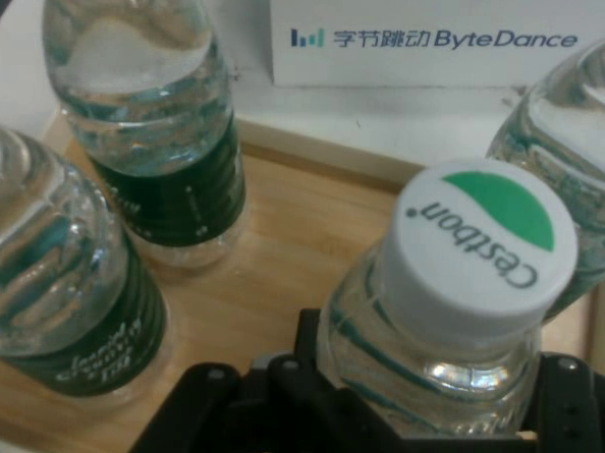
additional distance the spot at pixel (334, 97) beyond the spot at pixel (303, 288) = 2 in.
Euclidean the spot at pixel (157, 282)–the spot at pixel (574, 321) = 8 in.
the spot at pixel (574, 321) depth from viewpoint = 12 in.
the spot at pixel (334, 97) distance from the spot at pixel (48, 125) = 6 in.
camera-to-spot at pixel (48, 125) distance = 13 in.
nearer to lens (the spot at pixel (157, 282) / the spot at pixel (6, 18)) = The spot at pixel (157, 282).
